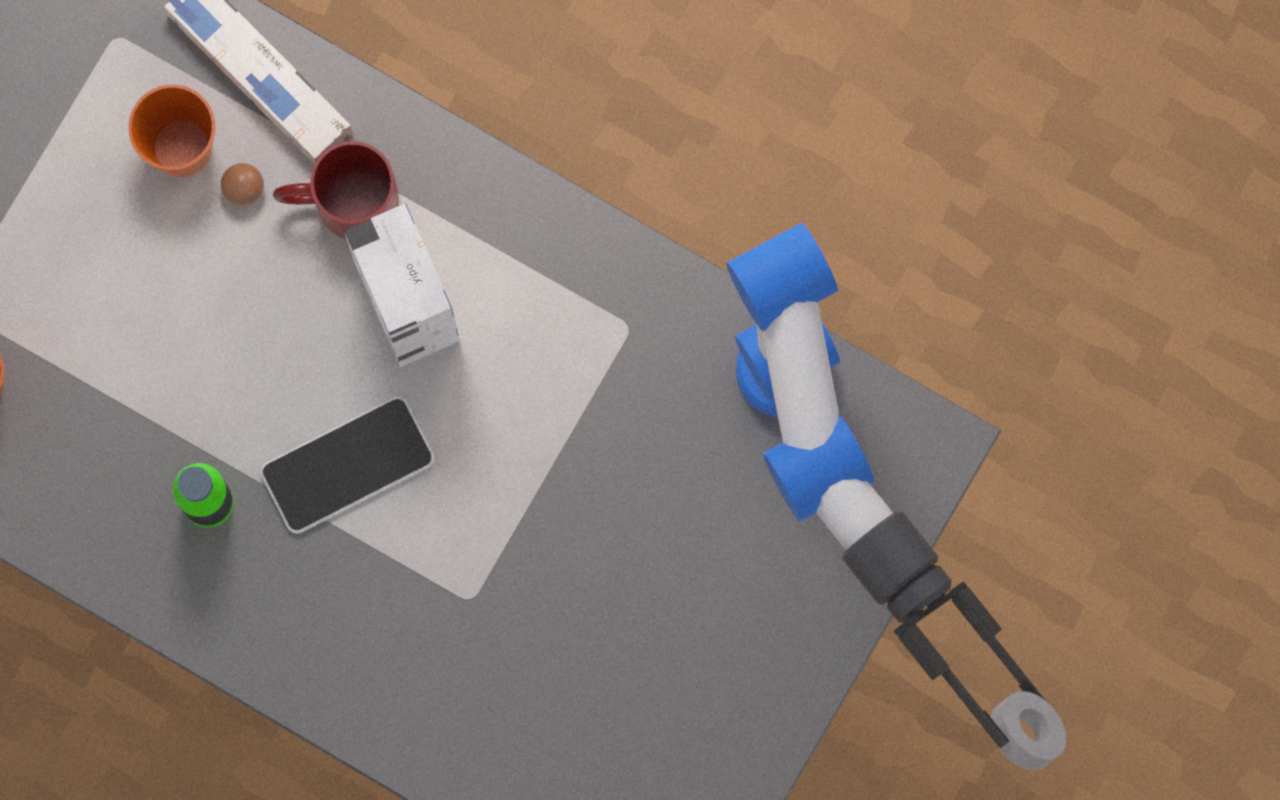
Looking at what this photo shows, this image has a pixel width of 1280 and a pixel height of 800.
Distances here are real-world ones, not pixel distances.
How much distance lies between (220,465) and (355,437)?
0.413 feet

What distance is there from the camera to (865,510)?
3923 millimetres

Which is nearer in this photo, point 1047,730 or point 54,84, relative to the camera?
point 1047,730

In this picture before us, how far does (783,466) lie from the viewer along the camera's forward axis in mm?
3924

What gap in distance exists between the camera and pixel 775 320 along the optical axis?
3.92 metres

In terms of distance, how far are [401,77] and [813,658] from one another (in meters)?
1.02

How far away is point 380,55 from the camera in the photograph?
4.99 m

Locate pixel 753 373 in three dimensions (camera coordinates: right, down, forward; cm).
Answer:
(10.1, -2.4, 417.9)

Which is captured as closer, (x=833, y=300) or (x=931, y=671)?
(x=931, y=671)

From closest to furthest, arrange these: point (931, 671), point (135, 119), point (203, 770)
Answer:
1. point (931, 671)
2. point (135, 119)
3. point (203, 770)

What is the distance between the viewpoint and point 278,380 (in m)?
4.29

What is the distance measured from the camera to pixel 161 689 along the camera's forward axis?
16.049ft

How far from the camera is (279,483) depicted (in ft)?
14.01

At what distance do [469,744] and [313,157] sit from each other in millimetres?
552

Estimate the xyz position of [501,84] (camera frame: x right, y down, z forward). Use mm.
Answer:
(-147, -334, 4988)

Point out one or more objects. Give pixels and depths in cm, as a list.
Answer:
- ball (242,184): 428.1 cm

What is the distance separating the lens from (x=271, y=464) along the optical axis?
4274 millimetres

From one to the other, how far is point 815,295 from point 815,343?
1.59 inches
